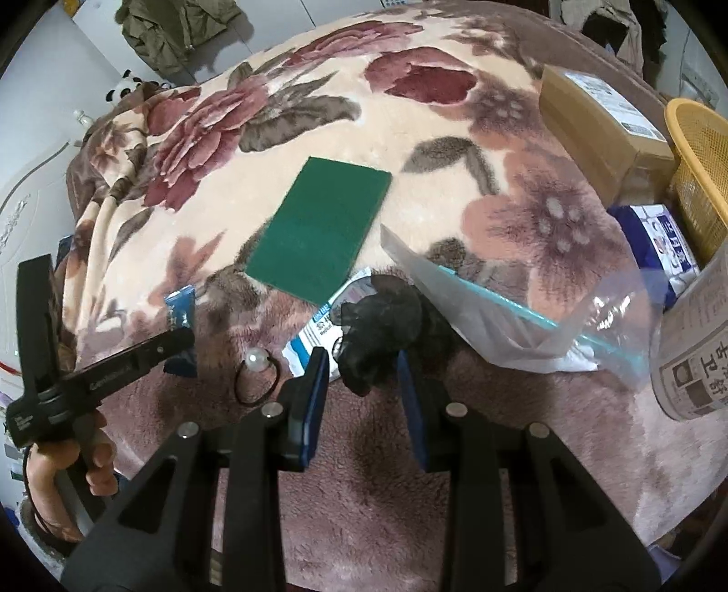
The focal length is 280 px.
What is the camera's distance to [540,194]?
0.201 meters

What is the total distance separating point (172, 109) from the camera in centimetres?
72.6

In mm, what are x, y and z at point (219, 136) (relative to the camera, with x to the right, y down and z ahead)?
(-329, -359, 522)

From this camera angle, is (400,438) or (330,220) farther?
(330,220)

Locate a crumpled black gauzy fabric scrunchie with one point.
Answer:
(380, 323)

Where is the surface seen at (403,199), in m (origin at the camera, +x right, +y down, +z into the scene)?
(0.041, -0.086, 0.253)

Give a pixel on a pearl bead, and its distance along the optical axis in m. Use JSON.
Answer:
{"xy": [255, 380], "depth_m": 0.237}

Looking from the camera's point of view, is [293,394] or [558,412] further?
[558,412]

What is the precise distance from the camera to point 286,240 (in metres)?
0.261

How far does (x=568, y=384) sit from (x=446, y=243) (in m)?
0.146

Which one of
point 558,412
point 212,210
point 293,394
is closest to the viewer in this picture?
point 293,394

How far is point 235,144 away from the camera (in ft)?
1.556

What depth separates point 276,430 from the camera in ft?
0.240

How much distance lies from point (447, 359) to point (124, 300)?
524mm

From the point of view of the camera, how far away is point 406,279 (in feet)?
0.725

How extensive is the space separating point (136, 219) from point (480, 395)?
75.5cm

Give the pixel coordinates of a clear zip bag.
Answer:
(514,318)

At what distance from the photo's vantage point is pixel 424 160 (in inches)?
10.32

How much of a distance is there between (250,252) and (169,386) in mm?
187

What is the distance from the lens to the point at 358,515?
0.488 ft
